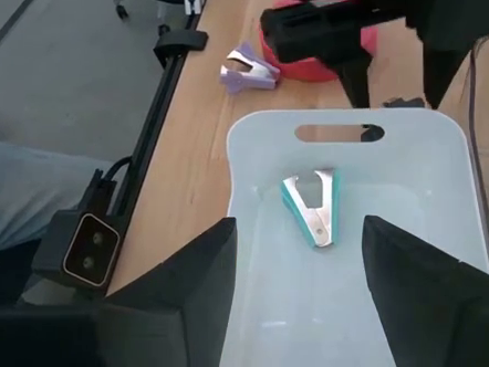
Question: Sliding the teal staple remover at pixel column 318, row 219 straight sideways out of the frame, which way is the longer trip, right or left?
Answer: left

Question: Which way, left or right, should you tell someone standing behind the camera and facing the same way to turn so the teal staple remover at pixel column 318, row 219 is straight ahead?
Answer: right

